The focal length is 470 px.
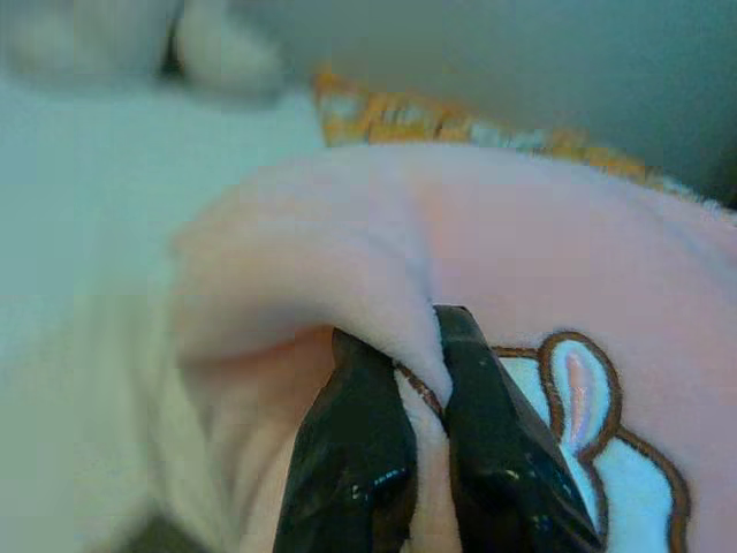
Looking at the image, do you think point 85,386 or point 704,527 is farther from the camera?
point 85,386

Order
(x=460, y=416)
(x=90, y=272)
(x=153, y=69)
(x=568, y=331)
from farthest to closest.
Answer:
(x=153, y=69)
(x=90, y=272)
(x=568, y=331)
(x=460, y=416)

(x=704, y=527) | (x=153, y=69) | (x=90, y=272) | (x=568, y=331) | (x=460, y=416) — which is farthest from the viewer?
(x=153, y=69)

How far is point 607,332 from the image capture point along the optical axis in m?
0.11

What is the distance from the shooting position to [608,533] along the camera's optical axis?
8.2 cm

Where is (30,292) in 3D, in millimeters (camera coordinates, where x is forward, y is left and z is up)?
(389, 287, -12)

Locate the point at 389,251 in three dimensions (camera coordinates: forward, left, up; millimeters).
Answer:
(80, -3, 4)

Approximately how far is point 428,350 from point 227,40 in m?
0.92

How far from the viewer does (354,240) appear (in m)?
0.08

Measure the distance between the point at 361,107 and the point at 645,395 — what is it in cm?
92.0

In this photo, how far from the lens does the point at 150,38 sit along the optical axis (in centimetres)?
82.7

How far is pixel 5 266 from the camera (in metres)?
0.41

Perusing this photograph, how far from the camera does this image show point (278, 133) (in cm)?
80.3

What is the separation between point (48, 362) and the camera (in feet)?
1.09

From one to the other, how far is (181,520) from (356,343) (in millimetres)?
248

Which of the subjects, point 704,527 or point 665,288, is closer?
point 704,527

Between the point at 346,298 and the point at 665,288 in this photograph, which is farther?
the point at 665,288

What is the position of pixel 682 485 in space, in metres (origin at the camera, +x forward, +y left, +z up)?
(0.095, -0.062, -0.042)

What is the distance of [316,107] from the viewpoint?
0.92m

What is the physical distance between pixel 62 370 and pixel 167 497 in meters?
0.13

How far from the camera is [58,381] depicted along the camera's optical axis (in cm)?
32.1

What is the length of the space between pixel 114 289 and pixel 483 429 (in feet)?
1.39
